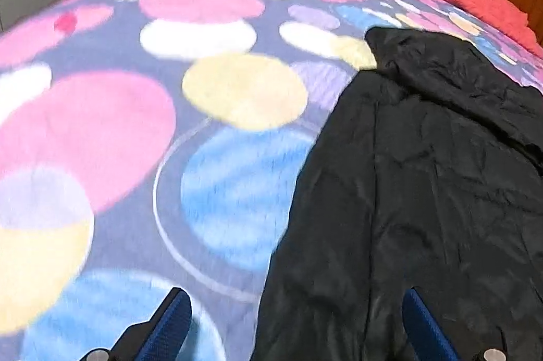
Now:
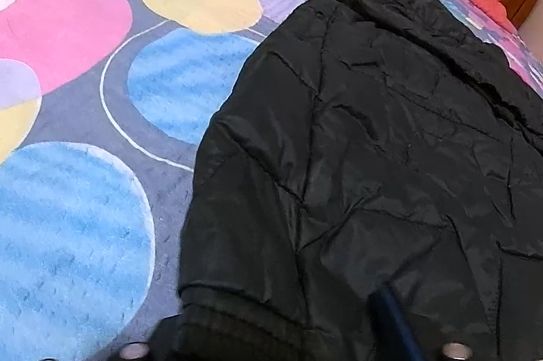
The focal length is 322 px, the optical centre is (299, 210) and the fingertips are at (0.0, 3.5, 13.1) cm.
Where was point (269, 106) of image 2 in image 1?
[329, 244]
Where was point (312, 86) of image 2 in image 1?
[369, 203]
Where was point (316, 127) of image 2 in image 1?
[375, 255]
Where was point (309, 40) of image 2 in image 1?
[360, 140]
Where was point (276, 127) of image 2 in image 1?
[337, 268]
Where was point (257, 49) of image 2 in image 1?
[309, 157]
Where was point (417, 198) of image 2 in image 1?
[467, 311]
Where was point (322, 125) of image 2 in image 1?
[380, 252]
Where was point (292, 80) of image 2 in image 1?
[348, 202]
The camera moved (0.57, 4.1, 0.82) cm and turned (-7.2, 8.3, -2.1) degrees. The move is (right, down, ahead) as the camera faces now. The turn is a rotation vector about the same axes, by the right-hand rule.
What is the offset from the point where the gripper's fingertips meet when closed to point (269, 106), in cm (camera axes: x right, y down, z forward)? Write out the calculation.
Same point in image 1: (329, 244)
Lens distortion: small
Without the rotation = (329, 244) rotated by (7.2, -8.3, 2.1) degrees = (282, 204)
Shift in y = 204 - 106 = 98 px
Pixels from centre = 204 - 210 = -6 px
Depth = (focal length * move down - pixels from centre * move ahead) / shift = (322 * 4.1 - (-6) * 0.82) / 98 = (1320.2 - (-4.92)) / 98 = 1325.12 / 98 = 13.5 cm
Right of the camera = (x - centre x) * depth / focal length = (269 - 299) * 13.5 / 322 = -1.3 cm
Down from the camera = (y - centre y) * depth / focal length = (106 - 210) * 13.5 / 322 = -4.4 cm
From the fingertips = (right, down, depth) - fingertips = (-1.3, -4.4, 13.5) - (0.0, 3.5, 13.1) = (-1.3, -7.9, 0.4) cm
Would the fingertips close on that exact spot? no
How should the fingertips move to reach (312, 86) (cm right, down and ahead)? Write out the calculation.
Same point in image 1: (369, 203)
Lens distortion: too large to triangulate
Estimated depth ~ 16.9 cm
Right of the camera ~ 0.7 cm
Down from the camera ~ -6.9 cm
From the fingertips = (right, down, depth) - fingertips = (0.7, -6.9, 16.9) - (0.0, 3.5, 13.1) = (0.7, -10.4, 3.8) cm
Would the fingertips close on that exact spot? no
